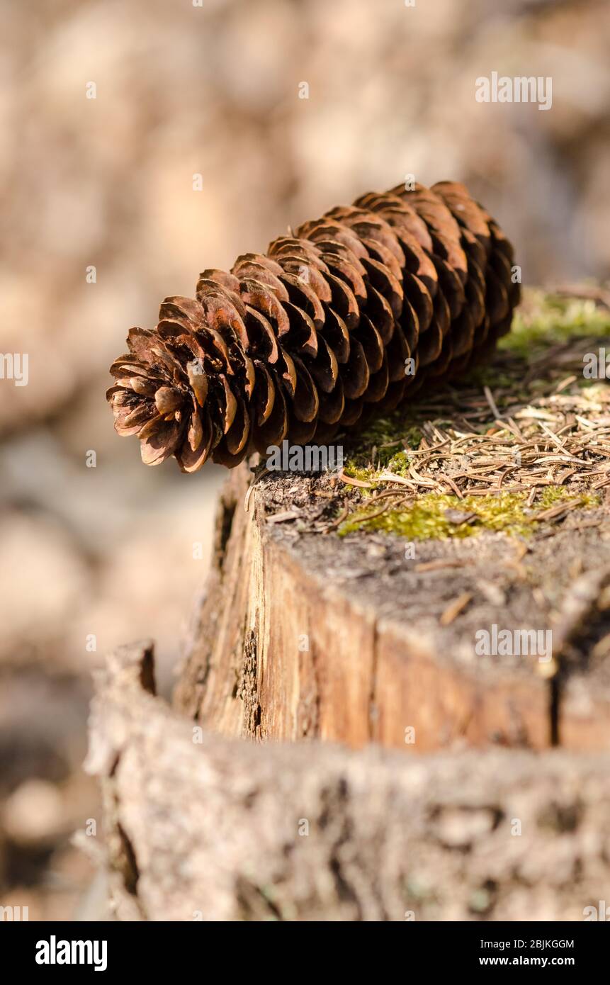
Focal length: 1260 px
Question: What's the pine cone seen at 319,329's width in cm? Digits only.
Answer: 4.9

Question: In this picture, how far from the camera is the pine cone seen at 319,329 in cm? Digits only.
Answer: 30.4

